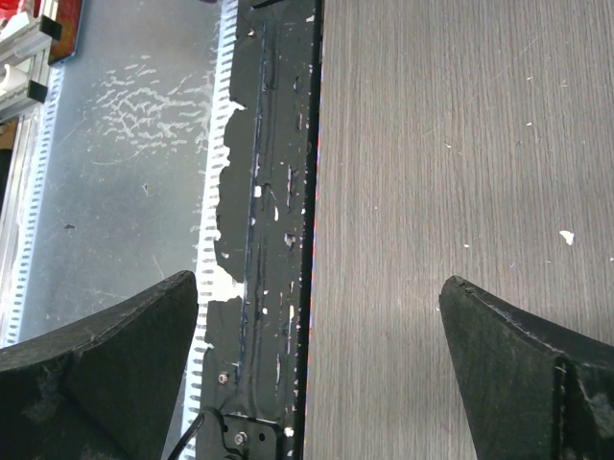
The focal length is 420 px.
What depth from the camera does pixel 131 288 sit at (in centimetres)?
47.4

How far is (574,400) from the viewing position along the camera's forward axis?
0.068 metres

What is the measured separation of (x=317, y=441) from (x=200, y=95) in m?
0.374

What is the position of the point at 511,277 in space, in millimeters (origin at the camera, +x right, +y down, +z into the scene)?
(136, 32, 269)

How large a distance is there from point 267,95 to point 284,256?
16.8cm

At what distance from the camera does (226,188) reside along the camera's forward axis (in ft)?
1.385

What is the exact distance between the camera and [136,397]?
104 mm

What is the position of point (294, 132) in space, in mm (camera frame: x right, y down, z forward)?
(-12, -92, 393)

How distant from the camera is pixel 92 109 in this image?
23.45 inches

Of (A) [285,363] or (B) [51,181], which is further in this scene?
(B) [51,181]

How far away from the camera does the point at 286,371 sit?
1.143 ft

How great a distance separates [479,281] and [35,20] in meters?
0.791

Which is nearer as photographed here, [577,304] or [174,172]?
[577,304]

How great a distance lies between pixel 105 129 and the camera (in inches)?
22.40

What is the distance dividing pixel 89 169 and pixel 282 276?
0.358 meters

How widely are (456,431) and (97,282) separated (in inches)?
17.13

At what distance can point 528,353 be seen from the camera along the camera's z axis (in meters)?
0.084

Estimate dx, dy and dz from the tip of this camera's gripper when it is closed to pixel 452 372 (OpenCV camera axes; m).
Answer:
(0.096, 0.078, 0.129)

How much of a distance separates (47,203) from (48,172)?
0.049m

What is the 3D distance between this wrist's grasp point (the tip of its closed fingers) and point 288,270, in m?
0.220

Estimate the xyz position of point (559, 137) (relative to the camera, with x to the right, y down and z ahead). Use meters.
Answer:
(0.169, -0.062, 0.269)

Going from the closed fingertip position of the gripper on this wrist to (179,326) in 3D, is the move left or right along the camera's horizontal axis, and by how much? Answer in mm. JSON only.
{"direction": "left", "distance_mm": 45}

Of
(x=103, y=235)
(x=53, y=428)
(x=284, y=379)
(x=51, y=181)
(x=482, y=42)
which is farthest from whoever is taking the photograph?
(x=51, y=181)

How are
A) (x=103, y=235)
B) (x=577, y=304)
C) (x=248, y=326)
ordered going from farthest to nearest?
(x=103, y=235) > (x=248, y=326) > (x=577, y=304)

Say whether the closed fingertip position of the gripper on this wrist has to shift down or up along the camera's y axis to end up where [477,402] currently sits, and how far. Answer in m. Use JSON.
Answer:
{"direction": "down", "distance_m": 0.028}

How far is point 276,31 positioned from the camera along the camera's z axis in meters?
0.431

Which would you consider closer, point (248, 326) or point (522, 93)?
point (522, 93)
